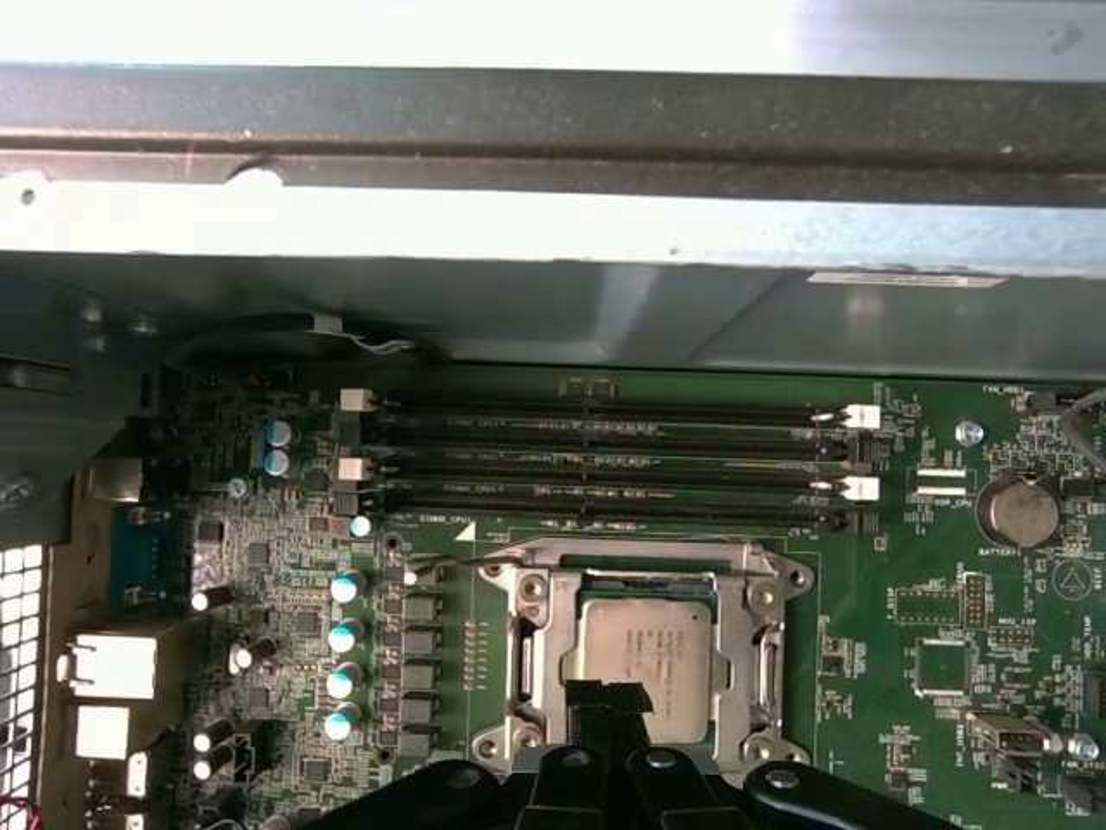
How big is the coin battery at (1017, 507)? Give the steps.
True size ≈ 2.3 cm
Edge pixels: (1017, 471), (1017, 547)
Apparent size = 547 − 471 = 76 px
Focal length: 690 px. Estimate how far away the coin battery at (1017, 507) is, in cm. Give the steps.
Distance from the camera = focal length × true size ÷ apparent size = 690 × 2.3 ÷ 76 = 20.9 cm
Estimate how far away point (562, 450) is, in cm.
21.2
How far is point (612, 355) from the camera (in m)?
0.196
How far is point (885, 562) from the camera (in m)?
0.210
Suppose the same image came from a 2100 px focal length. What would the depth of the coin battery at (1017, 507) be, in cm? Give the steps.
Distance from the camera = focal length × true size ÷ apparent size = 2100 × 2.3 ÷ 76 = 63.6 cm
